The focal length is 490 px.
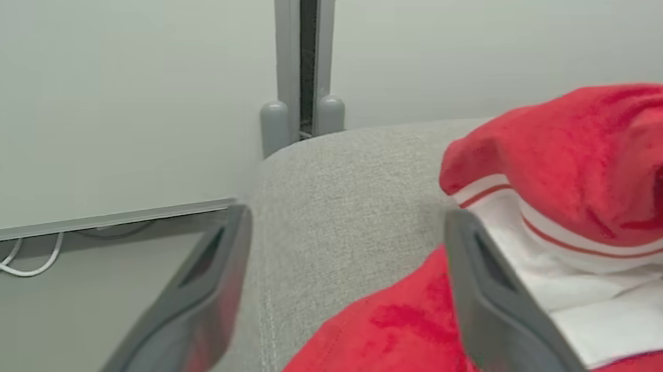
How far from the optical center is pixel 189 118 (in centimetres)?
66.1

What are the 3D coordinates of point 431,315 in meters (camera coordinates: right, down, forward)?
(0.050, 0.065, 0.243)

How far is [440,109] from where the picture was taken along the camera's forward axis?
0.752 meters

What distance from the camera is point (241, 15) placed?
0.593 metres

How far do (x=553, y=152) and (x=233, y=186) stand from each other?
0.597 meters

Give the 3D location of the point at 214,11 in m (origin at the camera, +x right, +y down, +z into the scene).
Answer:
(-0.137, -0.205, 0.583)

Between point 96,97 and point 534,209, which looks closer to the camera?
point 534,209

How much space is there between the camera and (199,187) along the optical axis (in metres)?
0.736

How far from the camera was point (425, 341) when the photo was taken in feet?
0.773

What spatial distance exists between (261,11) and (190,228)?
392 mm

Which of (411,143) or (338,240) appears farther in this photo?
(411,143)

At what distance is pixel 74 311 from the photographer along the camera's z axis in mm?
685

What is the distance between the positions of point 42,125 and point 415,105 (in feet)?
1.646

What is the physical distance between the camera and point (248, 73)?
644mm

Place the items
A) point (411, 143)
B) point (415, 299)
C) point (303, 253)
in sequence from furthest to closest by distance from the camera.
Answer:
point (411, 143)
point (303, 253)
point (415, 299)

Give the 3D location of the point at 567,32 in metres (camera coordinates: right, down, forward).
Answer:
(0.343, -0.225, 0.699)

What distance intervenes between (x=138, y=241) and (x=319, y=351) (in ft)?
2.077

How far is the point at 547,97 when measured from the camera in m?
0.772

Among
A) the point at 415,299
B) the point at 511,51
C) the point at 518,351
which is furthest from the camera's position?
the point at 511,51

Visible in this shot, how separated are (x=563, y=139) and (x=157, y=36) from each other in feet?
1.676

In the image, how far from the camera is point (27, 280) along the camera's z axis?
724 mm

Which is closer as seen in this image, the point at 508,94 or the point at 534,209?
the point at 534,209

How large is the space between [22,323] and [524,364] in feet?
2.505
